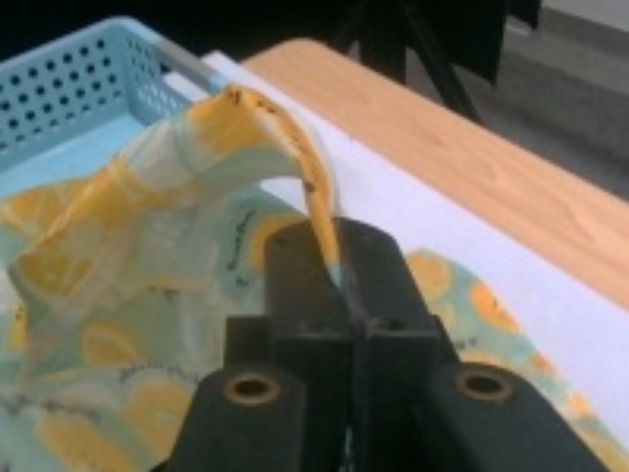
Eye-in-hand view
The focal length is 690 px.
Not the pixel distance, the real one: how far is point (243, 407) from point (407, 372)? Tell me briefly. 0.020 metres or so.
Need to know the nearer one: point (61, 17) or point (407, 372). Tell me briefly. point (407, 372)
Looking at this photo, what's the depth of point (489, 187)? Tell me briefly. About 0.505 metres.
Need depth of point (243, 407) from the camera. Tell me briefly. About 0.066 metres from the camera.
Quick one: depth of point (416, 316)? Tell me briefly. 0.081 metres from the camera.
